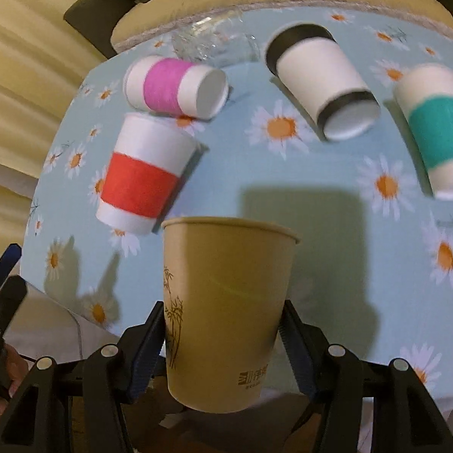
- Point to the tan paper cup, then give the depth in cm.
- (x=224, y=311), 8.6 cm
